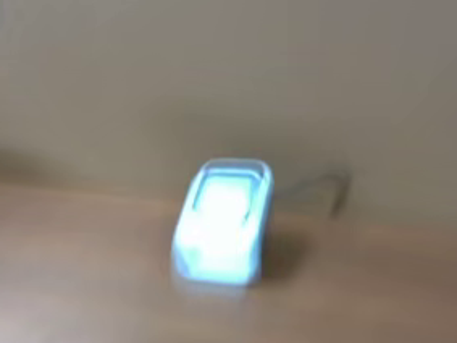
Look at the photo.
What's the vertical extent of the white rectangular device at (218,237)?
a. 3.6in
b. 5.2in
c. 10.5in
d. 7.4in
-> a
